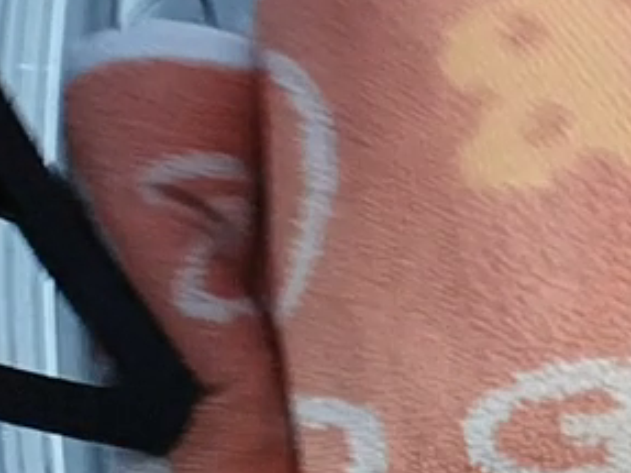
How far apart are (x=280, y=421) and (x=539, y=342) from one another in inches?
2.08

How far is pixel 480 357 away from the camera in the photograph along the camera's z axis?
0.339 ft

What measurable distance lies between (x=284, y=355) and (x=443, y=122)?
50 mm

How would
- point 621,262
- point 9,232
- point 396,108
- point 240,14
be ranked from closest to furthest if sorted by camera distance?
point 621,262
point 396,108
point 240,14
point 9,232

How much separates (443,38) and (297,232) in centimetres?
4.1

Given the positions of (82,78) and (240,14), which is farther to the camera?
(240,14)

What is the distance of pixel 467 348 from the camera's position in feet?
0.34

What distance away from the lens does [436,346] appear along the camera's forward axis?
0.357 ft

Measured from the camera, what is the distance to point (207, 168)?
0.13 metres

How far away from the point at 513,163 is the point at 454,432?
40 millimetres

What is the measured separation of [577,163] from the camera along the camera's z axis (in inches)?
3.74

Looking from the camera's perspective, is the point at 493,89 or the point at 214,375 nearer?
the point at 493,89

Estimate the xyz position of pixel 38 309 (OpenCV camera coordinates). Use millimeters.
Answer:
(-98, 27, 255)

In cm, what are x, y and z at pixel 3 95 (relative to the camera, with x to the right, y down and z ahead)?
(-5.6, -2.3, 12.4)

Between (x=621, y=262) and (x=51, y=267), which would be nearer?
(x=621, y=262)

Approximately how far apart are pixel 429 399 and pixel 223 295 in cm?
4.3

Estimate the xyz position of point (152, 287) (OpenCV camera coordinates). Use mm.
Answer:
(-28, 9, 129)

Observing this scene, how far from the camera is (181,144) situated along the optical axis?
0.13m

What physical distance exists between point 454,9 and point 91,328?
0.08 metres

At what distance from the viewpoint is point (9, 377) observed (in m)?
0.12

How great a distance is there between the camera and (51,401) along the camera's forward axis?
12.2 cm

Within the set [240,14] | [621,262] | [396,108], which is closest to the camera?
[621,262]

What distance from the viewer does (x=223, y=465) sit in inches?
5.01
